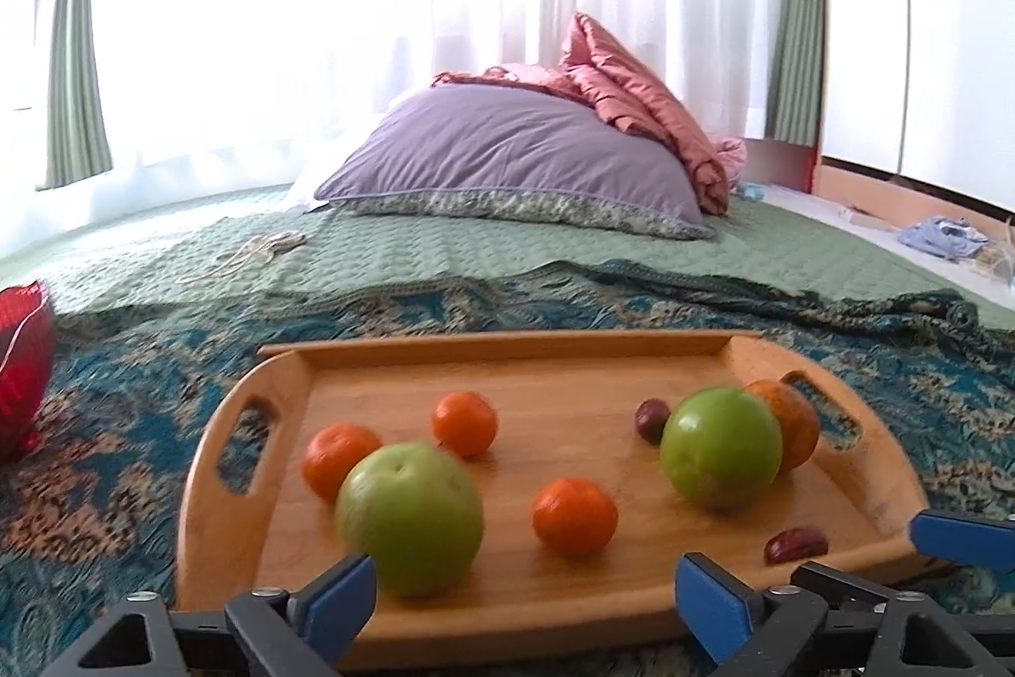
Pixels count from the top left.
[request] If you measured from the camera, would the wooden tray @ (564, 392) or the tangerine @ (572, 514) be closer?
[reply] the tangerine
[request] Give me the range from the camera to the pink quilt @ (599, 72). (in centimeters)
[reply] 104.1cm
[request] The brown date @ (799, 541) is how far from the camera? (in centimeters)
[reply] 22.6cm
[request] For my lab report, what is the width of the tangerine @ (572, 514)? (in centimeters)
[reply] 3.6cm
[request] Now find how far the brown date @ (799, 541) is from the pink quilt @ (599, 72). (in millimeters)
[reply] 1129mm
